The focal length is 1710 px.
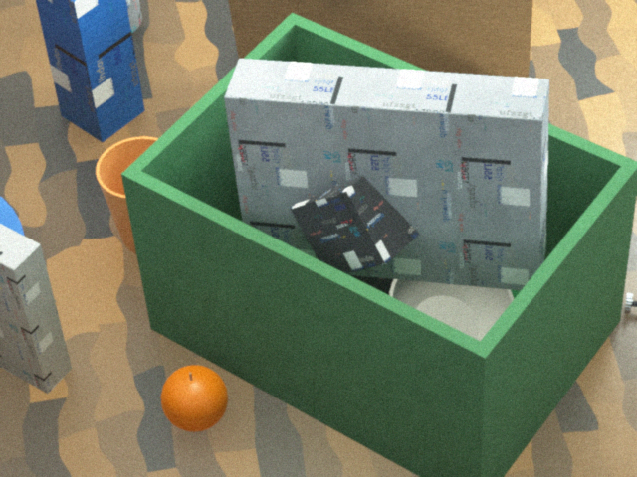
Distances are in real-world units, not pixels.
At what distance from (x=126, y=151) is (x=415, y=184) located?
15.86 inches

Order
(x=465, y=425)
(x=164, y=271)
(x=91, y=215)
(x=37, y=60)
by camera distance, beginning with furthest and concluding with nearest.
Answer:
1. (x=37, y=60)
2. (x=91, y=215)
3. (x=164, y=271)
4. (x=465, y=425)

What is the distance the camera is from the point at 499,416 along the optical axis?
4.798 feet

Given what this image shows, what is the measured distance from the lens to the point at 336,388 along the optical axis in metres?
1.541

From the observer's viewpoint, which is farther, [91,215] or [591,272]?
[91,215]

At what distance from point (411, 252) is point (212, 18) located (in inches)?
23.76

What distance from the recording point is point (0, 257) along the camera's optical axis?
4.967ft

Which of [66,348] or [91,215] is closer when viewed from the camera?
[66,348]

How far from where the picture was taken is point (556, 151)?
1539 mm

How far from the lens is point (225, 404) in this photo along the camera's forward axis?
1.582 m

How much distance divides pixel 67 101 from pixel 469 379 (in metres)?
0.668

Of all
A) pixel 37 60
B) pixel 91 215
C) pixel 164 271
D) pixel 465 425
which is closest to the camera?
pixel 465 425

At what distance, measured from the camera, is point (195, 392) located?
156.3 centimetres

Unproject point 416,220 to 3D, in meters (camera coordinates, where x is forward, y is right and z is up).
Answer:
(1.470, 0.084, 0.016)

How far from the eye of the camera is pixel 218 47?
196.3cm

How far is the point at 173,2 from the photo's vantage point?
79.54 inches

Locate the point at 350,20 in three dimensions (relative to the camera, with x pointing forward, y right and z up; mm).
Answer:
(1804, 34, 231)

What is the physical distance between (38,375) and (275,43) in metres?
0.389

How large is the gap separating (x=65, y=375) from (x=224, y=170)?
0.824 feet

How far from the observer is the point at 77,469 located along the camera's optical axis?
1.579 meters

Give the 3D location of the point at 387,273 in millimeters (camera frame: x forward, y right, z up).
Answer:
(1524, 62, -32)

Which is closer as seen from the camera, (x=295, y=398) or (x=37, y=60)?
(x=295, y=398)

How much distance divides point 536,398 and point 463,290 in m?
0.120
